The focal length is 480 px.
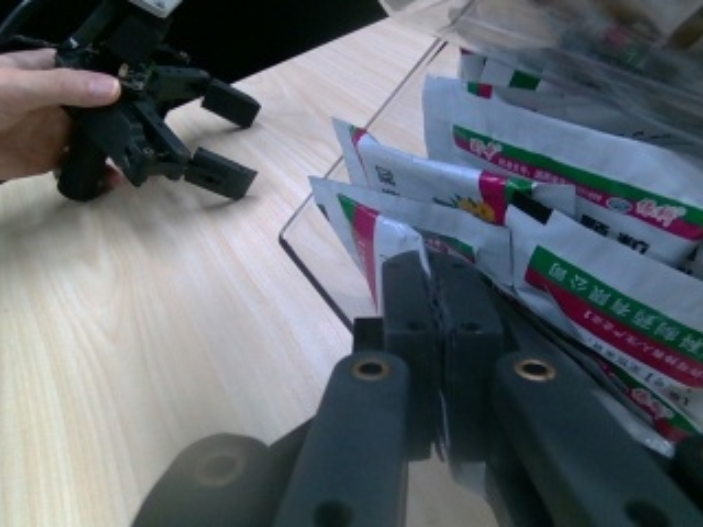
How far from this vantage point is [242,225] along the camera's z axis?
0.304 metres

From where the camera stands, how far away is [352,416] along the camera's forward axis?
6.0cm

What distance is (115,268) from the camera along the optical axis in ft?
0.993

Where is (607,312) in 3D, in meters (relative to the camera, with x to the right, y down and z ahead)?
(0.057, 0.011, 0.102)

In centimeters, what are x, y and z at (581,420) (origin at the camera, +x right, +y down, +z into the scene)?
(2.9, 2.0, 5.8)

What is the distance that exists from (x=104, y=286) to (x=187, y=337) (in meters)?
0.080

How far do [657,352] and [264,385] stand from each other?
164 mm

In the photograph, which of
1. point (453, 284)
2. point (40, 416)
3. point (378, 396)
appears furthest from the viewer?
point (40, 416)

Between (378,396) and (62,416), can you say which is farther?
(62,416)

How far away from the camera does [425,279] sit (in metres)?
0.095

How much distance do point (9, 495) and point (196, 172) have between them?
0.185 m

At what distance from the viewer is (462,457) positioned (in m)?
0.079

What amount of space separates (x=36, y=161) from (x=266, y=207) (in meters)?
0.163

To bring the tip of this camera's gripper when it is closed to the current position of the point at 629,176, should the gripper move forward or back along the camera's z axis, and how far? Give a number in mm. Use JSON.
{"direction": "back", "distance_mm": 19}

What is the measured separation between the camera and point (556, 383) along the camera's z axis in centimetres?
6.5

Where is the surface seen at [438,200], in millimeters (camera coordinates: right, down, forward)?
(21, -15, 115)

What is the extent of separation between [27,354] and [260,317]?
131 millimetres

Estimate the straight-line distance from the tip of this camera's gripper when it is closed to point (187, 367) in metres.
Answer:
0.164

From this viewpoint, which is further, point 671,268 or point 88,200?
point 88,200

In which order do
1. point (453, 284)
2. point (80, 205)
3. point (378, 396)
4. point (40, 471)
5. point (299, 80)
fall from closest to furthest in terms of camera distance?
point (378, 396) → point (453, 284) → point (40, 471) → point (80, 205) → point (299, 80)

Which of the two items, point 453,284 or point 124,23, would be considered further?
point 124,23

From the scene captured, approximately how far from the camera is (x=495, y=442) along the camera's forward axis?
0.240 feet

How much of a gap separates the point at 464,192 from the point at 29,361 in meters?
0.257

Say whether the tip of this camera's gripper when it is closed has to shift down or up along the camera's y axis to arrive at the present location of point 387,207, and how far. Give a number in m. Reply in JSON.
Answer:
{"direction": "up", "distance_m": 0.021}

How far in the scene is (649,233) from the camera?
9.5 cm

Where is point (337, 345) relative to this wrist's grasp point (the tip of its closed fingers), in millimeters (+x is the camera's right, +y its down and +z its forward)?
(-22, 32, 114)

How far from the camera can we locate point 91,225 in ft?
1.123
